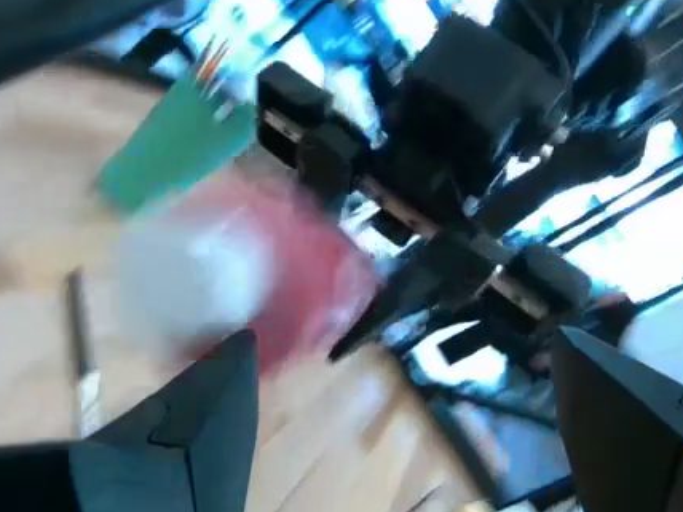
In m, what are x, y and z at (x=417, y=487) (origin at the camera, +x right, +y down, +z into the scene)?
(0.090, 0.274, 0.602)

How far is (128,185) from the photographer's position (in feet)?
1.443

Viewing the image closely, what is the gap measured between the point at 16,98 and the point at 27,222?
132mm

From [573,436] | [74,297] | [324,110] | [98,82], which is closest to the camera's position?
[573,436]

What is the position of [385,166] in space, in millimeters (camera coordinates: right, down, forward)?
(21, -43, 251)

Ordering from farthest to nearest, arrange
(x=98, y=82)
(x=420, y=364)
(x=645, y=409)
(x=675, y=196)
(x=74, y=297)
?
(x=675, y=196) → (x=420, y=364) → (x=98, y=82) → (x=74, y=297) → (x=645, y=409)

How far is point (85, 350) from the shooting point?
34.6cm

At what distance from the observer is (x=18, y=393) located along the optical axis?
0.964 feet

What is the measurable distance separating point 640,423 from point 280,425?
1.394 feet

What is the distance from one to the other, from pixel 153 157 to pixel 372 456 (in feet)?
1.246

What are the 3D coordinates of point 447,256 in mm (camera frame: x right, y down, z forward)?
(48, 0, 232)

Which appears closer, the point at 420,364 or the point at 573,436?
the point at 573,436

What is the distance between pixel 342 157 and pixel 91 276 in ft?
0.790

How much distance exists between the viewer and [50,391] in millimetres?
309

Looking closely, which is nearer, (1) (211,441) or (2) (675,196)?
(1) (211,441)

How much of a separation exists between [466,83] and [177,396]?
171mm

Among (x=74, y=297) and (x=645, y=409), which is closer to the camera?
(x=645, y=409)

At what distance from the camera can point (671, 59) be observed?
4.051m

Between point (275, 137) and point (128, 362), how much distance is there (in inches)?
8.10

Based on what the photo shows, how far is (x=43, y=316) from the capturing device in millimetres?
335

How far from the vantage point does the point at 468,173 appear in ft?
0.739

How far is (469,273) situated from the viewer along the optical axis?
0.749ft

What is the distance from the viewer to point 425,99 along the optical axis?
0.209 m
